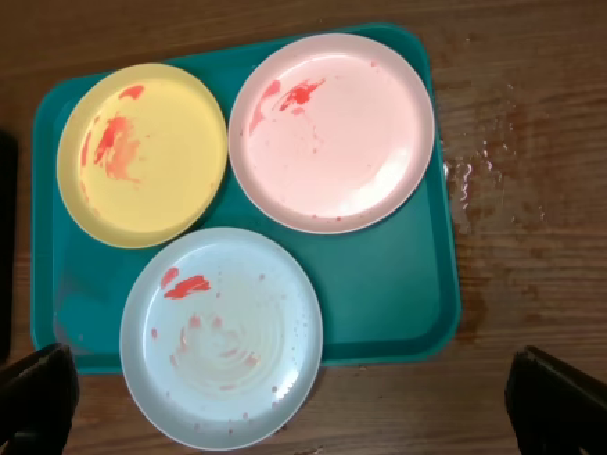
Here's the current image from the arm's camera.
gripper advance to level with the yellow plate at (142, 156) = 36 cm
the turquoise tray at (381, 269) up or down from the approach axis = down
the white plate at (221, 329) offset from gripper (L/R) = left: 6 cm
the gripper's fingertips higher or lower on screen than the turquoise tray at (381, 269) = lower
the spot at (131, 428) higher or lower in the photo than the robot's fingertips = lower
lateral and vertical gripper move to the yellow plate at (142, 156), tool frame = left: 15 cm / down: 8 cm
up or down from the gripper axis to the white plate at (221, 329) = down
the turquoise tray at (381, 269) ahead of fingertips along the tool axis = 27 cm
